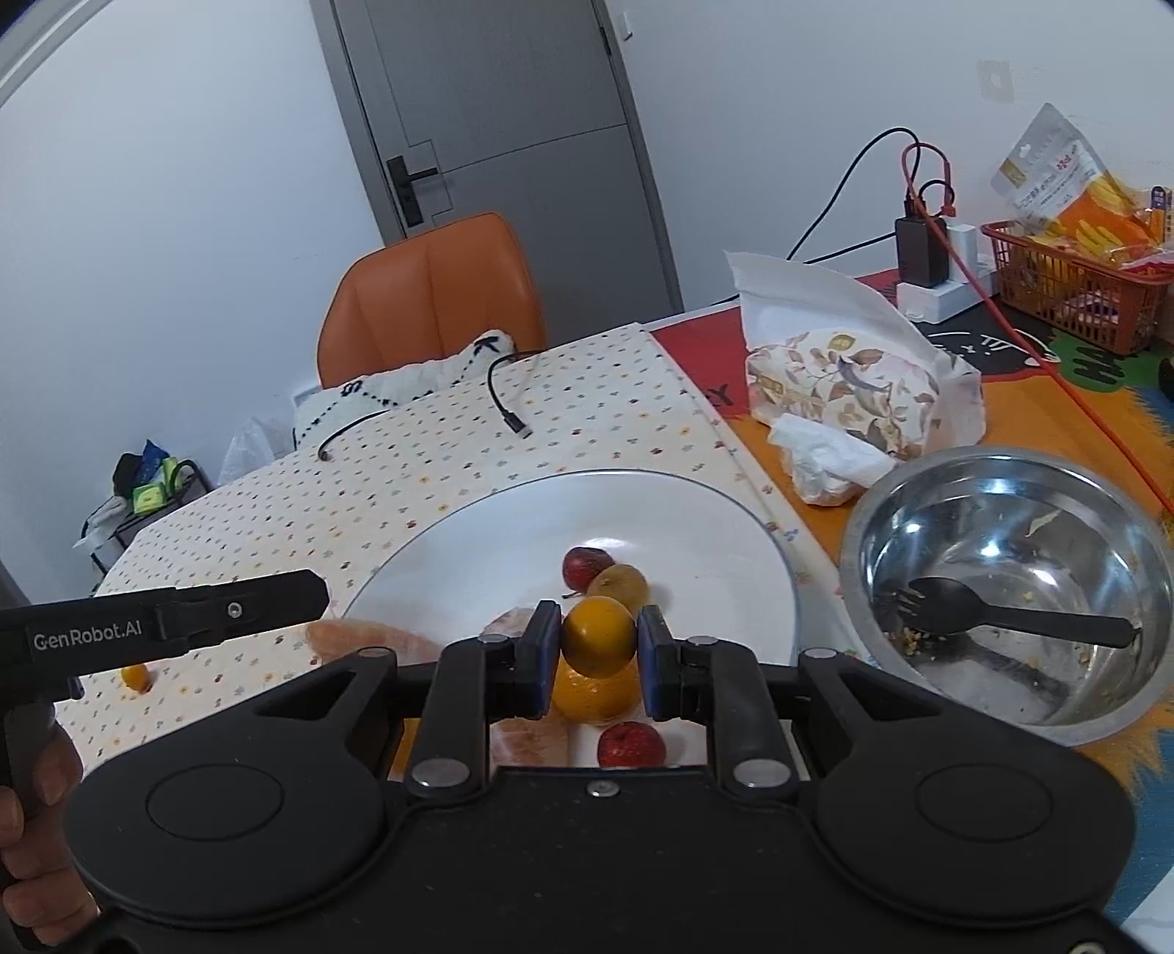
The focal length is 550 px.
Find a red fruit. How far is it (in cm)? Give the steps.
Pixel: (584, 567)
Edge pixels: (565, 582), (600, 549)
Size in the image = √((600 - 565)² + (582 - 549)²) = 48 px
True size ≈ 2.3 cm
Depth = focal length · true size / size in the image = 550 · 2.3 / 48 = 26.4 cm
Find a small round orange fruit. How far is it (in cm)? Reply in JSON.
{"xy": [599, 624], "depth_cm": 12.9}
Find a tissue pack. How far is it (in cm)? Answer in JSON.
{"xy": [844, 396], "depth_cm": 28.5}
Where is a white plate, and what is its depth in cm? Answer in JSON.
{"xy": [698, 528], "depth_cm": 25.1}
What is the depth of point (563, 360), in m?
0.554
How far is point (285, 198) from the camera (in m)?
1.343
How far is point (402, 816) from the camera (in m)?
0.048
